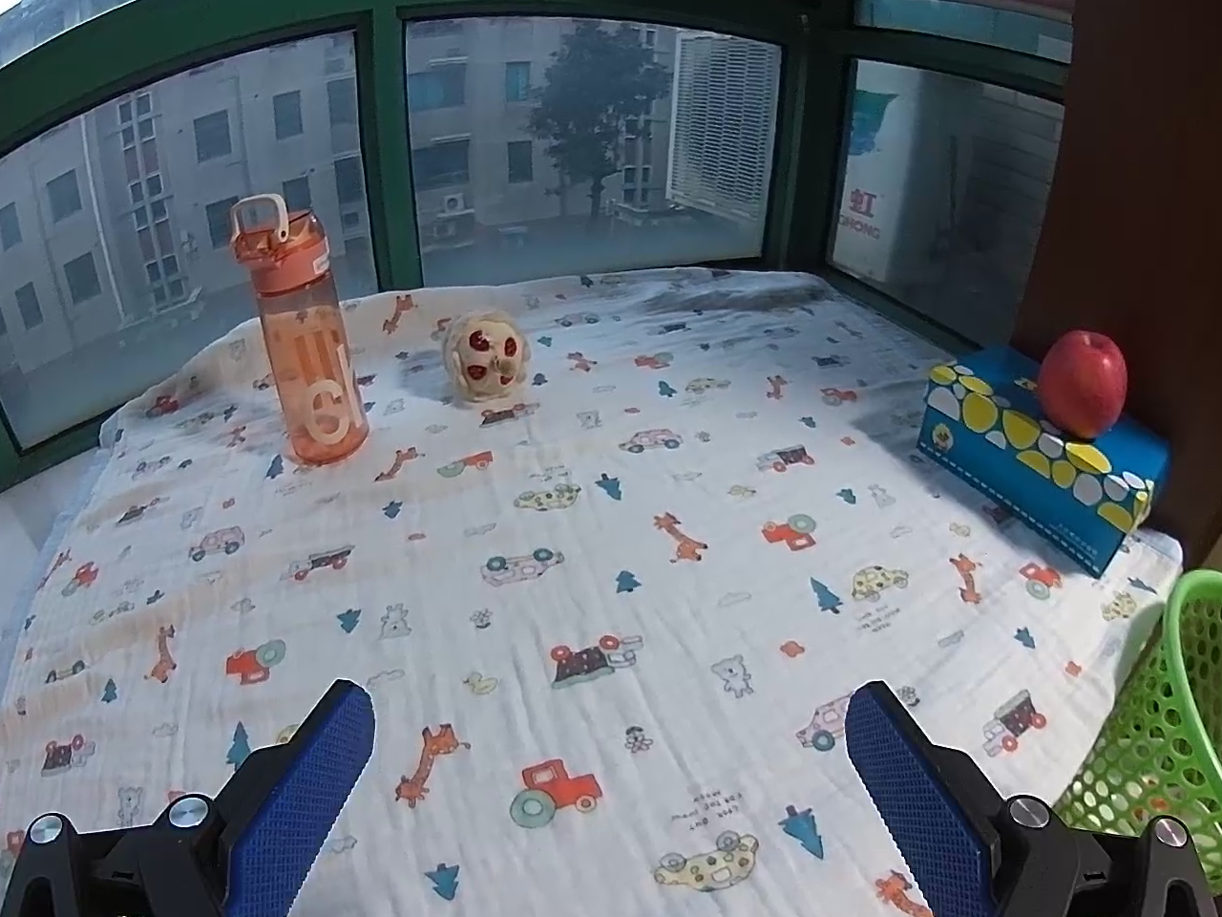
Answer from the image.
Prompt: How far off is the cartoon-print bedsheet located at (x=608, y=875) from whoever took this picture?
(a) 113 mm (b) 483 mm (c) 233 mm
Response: c

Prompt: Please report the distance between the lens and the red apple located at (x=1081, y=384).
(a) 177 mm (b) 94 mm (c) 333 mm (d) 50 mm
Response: c

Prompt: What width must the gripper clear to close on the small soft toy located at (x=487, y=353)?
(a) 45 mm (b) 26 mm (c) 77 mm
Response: c

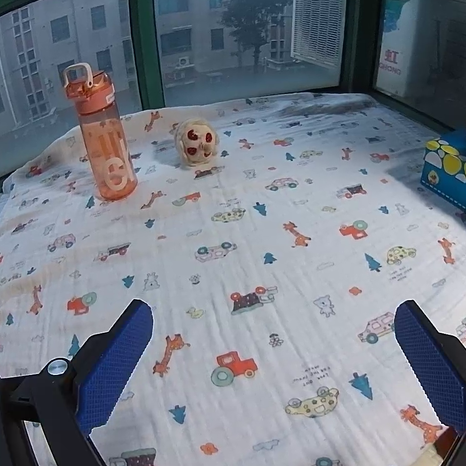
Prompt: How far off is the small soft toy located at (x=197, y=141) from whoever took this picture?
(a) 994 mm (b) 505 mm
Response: b

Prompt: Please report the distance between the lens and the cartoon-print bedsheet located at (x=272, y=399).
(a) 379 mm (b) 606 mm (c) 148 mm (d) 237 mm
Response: d

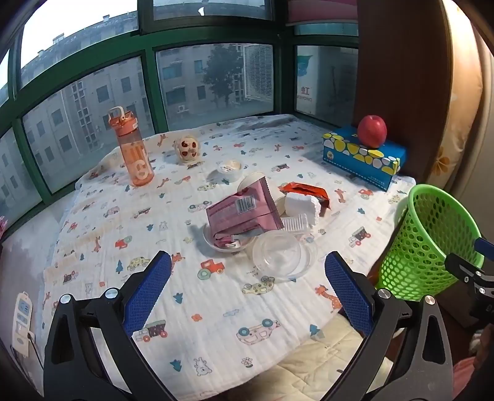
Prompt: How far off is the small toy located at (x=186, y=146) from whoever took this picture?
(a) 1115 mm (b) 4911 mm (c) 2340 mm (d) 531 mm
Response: d

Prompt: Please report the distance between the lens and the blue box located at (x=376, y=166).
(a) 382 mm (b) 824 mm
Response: a

